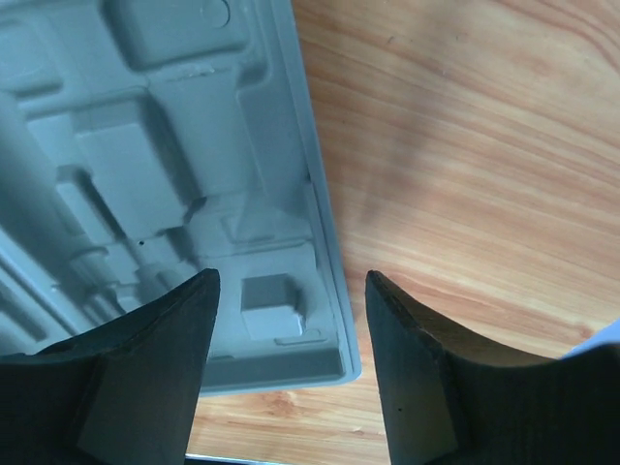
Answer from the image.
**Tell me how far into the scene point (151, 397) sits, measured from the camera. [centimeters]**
Around 8.4 centimeters.

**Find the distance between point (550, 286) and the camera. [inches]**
Roughly 8.0 inches.

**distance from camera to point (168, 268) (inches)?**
It's 6.6 inches away.

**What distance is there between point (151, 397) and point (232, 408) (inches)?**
I'd say 8.5 inches.

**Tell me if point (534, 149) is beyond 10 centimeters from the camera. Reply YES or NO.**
YES.

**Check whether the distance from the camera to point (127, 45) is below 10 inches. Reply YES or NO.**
YES.

